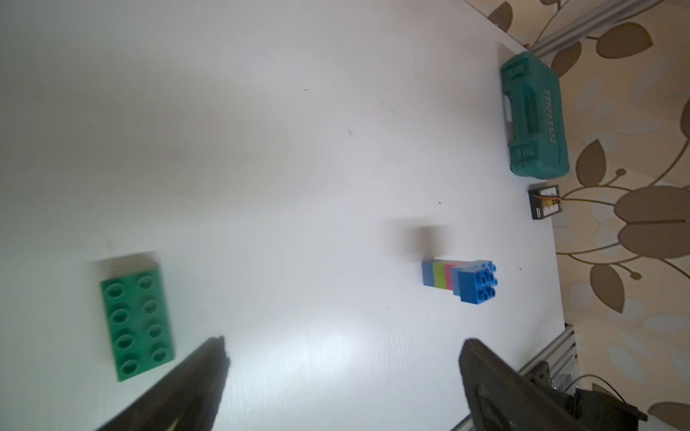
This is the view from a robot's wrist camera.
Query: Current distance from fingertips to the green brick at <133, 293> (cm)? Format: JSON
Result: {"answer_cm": 16.1}
